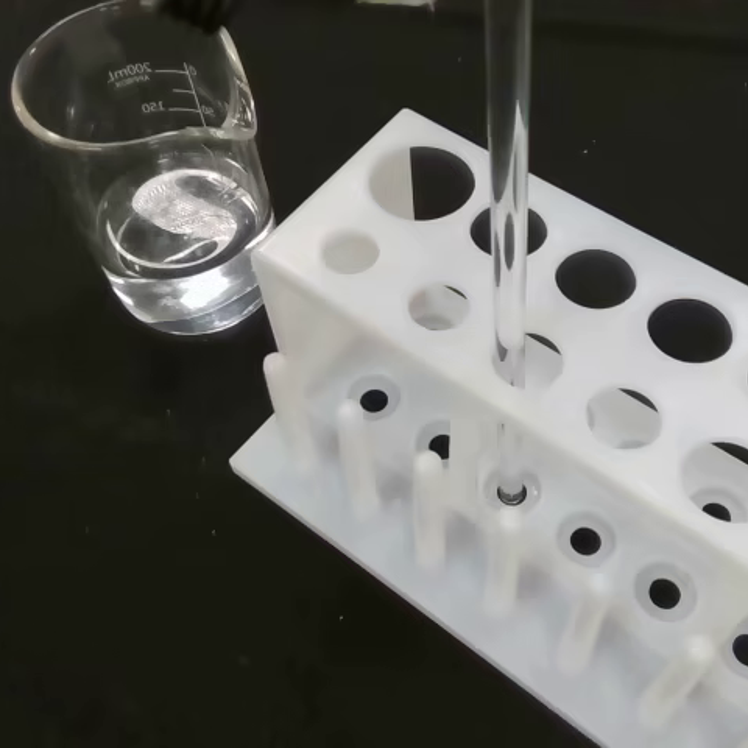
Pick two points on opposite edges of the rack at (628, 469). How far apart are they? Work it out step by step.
True size ≈ 13.1 cm
Opposite edges: (501, 669), (710, 268)
Size in the image = √((710 - 501)² + (669 - 268)²) = 452 px
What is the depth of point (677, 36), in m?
0.431
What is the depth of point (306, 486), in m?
0.316
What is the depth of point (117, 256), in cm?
32.3
